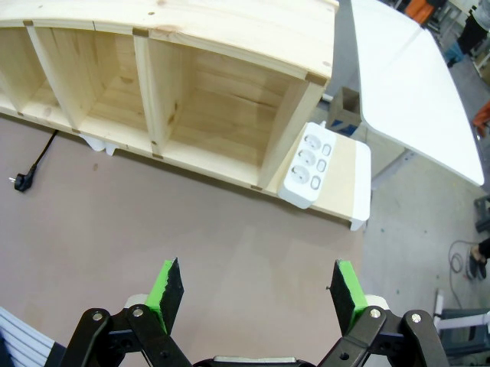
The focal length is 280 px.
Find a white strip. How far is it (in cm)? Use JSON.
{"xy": [308, 167], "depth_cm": 50.9}
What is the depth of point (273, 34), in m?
0.266
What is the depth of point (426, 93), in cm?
93.2
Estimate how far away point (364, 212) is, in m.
0.535
